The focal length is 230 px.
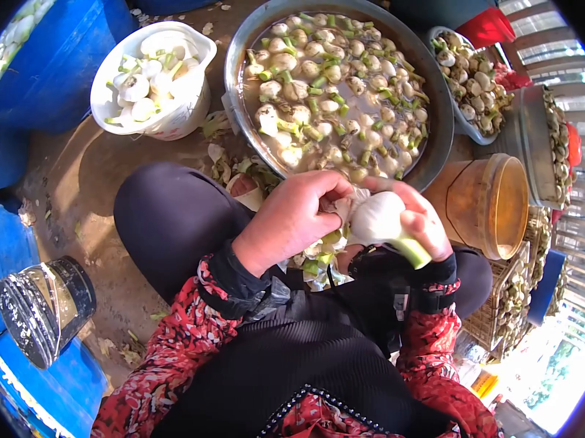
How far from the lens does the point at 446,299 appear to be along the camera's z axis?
251mm

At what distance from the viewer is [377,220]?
0.225m

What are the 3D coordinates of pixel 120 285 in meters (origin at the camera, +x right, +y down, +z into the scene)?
(-0.596, 0.231, 0.582)

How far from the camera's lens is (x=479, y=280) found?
0.922 feet

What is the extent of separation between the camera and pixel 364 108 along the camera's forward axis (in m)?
0.502

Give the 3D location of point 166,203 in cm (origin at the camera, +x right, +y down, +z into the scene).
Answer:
(-13.0, -1.7, 20.6)

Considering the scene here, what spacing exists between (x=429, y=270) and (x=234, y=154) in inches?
21.64

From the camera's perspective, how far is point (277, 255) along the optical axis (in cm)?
21.2

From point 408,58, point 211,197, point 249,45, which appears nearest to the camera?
point 211,197

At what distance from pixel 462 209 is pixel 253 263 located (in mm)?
583

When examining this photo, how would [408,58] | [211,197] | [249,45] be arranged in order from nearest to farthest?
[211,197] → [249,45] → [408,58]

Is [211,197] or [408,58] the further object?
[408,58]

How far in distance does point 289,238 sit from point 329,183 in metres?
0.074

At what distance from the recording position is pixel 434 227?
240 mm

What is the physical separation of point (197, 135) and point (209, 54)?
276 mm

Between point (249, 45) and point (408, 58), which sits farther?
point (408, 58)

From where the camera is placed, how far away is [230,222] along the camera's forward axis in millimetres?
284

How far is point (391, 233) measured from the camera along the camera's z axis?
0.228m

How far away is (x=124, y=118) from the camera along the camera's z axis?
33.8 cm

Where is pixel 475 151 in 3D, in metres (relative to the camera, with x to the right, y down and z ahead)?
(0.822, -0.303, 0.723)

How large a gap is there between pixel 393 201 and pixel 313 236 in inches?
4.00

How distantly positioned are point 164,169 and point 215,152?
1.273 ft
